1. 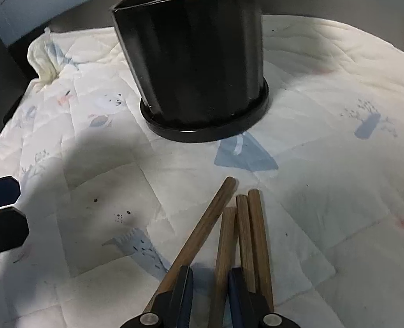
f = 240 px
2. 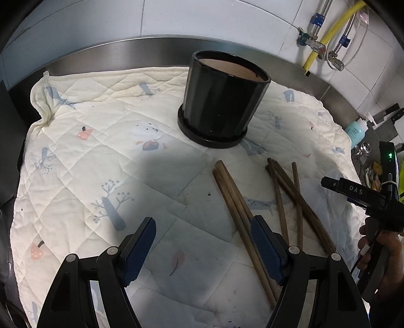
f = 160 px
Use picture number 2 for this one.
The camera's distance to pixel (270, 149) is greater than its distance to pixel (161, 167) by 62 millimetres.
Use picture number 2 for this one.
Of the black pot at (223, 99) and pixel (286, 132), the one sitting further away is pixel (286, 132).
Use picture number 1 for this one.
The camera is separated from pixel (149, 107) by 188 millimetres.
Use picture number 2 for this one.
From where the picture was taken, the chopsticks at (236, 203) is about 178 millimetres away.
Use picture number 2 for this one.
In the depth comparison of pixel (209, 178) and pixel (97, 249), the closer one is pixel (97, 249).
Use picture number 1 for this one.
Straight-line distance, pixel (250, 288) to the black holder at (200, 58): 130 millimetres.
